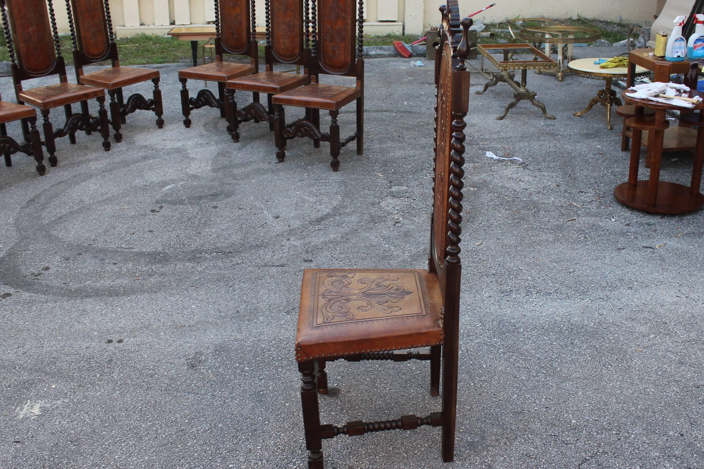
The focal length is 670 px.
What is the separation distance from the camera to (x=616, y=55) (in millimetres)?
9402

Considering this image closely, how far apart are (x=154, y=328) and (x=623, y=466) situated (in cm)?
226

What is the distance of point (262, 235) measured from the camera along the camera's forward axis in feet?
14.5

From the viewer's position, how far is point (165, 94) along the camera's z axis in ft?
26.2

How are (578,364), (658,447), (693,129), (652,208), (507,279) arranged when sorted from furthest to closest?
1. (693,129)
2. (652,208)
3. (507,279)
4. (578,364)
5. (658,447)

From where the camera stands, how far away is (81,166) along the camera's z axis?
19.0 feet

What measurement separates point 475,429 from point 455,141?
1.18m

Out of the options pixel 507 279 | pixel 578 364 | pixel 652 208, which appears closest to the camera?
pixel 578 364

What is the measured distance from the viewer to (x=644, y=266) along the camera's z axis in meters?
3.85

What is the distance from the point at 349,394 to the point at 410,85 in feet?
19.5

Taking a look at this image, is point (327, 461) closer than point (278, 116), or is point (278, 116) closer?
point (327, 461)

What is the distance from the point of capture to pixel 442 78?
248 centimetres

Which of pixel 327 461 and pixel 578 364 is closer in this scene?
pixel 327 461

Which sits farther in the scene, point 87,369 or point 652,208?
point 652,208

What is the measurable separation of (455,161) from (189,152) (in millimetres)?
4333

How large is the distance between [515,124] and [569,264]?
304cm

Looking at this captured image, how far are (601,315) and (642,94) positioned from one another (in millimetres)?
1894

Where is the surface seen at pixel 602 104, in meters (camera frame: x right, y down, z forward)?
(2.64, -1.37, 7.01)

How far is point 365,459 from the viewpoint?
251 centimetres

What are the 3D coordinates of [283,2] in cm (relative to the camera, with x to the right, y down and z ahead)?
(-62, -209, 609)

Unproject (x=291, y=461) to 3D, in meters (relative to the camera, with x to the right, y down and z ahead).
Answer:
(-0.22, 0.84, 2.50)

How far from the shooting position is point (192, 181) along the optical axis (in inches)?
212

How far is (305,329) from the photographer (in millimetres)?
2308
